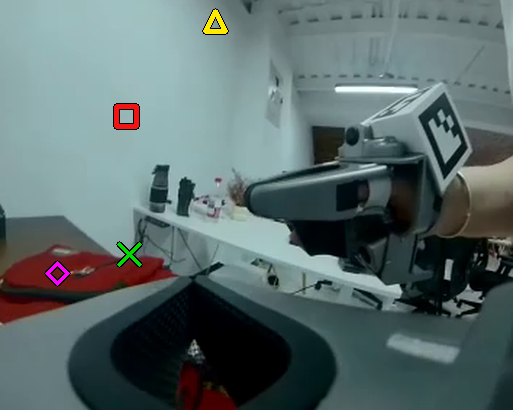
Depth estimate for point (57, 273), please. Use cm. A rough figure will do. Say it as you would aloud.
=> twenty centimetres
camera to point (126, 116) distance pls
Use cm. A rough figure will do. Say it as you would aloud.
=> eighty-five centimetres
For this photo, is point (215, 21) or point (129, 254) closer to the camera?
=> point (129, 254)
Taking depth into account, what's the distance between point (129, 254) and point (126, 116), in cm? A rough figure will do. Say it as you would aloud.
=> seventy-five centimetres
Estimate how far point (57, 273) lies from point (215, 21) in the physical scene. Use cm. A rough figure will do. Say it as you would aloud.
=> one hundred eighty-five centimetres
